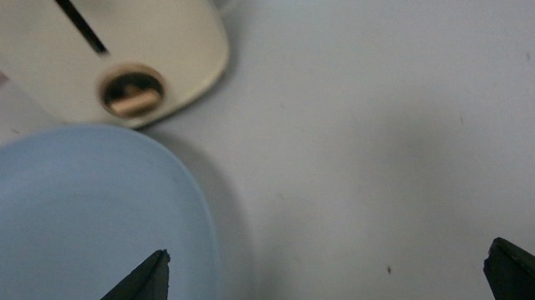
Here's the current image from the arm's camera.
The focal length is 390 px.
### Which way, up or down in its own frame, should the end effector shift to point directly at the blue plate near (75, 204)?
Down.

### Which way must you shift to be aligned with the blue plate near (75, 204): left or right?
Left.

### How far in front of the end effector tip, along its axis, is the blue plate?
12.1 cm.

